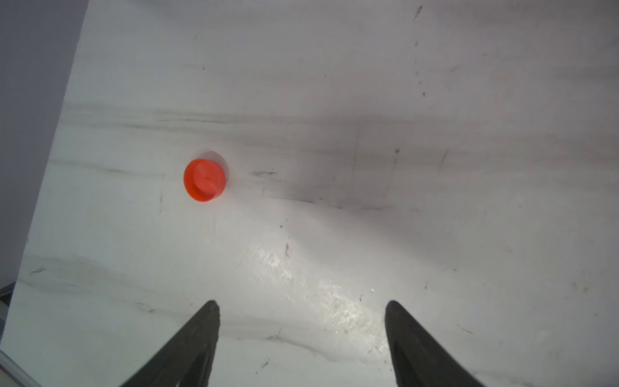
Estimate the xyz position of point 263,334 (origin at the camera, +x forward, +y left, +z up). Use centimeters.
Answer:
(15.4, 2.9, -9.5)

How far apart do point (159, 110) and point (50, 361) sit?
25.0 centimetres

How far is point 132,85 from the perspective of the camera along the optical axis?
151 mm

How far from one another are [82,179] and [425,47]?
0.823ft

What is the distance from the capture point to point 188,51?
0.459 ft

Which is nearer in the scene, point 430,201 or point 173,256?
point 430,201

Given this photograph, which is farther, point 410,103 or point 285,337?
point 285,337

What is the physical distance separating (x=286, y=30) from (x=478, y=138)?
4.76 inches

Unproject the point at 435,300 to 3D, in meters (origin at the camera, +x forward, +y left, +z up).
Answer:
(0.129, -0.077, -0.061)

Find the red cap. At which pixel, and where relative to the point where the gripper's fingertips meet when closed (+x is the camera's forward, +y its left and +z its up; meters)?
(204, 180), offset (0.048, 0.066, 0.057)

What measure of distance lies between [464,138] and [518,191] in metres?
0.04

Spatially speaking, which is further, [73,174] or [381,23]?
[73,174]

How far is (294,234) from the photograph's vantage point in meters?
0.14

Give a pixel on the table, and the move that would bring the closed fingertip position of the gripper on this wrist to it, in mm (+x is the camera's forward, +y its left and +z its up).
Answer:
(435, 167), offset (25, -72, 62)

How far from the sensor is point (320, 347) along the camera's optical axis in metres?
0.15

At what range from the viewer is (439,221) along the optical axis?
12.3 centimetres

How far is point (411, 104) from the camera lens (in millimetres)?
119

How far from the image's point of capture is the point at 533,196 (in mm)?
113

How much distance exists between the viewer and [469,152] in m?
0.12
